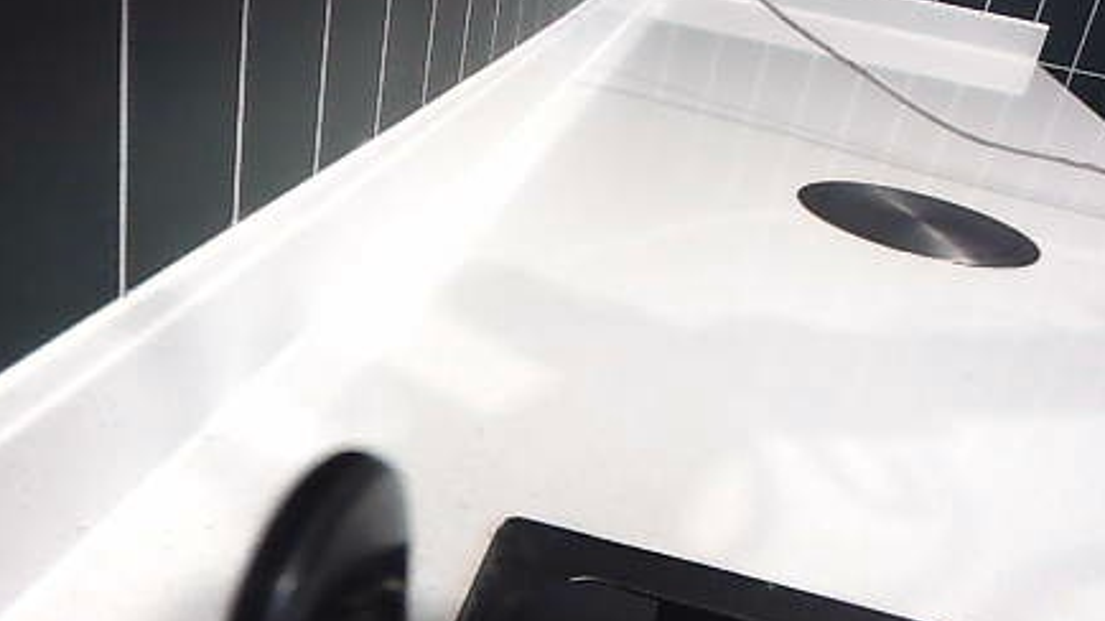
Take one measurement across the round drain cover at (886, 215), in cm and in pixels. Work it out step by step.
Real size ~ 16.5 cm
Edges: (799, 194), (1039, 253)
Size in the image = sqrt((1039 - 799)**2 + (253 - 194)**2) = 247 px
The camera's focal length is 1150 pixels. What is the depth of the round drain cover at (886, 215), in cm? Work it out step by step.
Distance from the camera = focal length * real size / size in the image = 1150 * 16.5 / 247 = 76.8 cm
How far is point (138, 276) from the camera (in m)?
0.316
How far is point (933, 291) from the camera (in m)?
0.676
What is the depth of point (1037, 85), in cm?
146.5
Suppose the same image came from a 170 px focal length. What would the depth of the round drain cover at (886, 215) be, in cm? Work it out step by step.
Distance from the camera = focal length * real size / size in the image = 170 * 16.5 / 247 = 11.4 cm
